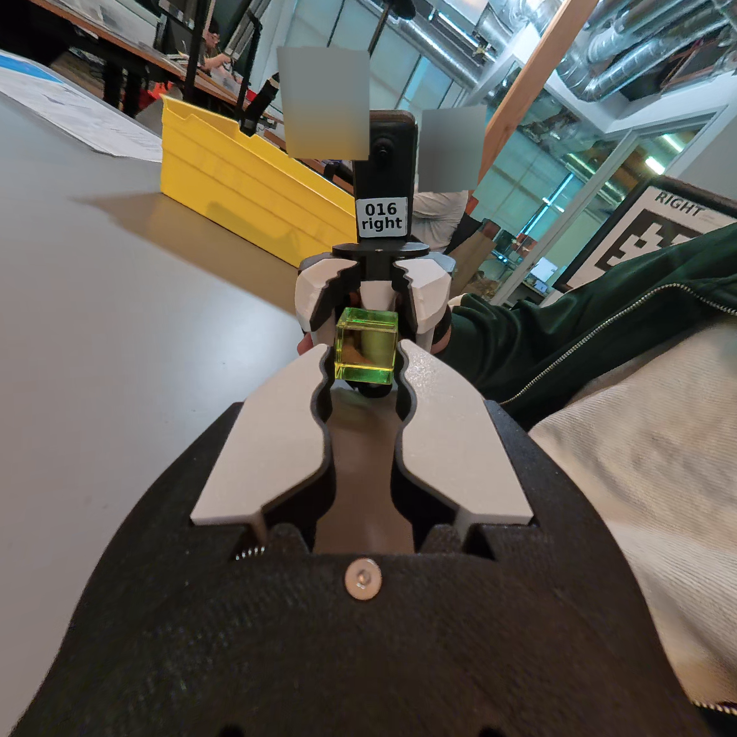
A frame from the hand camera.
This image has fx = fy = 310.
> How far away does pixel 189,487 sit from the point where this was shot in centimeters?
Roughly 6.9 cm from the viewpoint.
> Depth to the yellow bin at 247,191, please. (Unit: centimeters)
I'd say 38.7 cm.
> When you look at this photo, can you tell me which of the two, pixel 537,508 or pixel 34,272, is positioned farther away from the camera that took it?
I'd go with pixel 34,272.
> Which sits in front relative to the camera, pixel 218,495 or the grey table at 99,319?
Pixel 218,495 is nearer the lens.
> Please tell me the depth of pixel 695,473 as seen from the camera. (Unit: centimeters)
Pixel 695,473 sits about 20.5 cm away.
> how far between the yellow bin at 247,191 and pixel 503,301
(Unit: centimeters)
Looks like 407.5 cm.
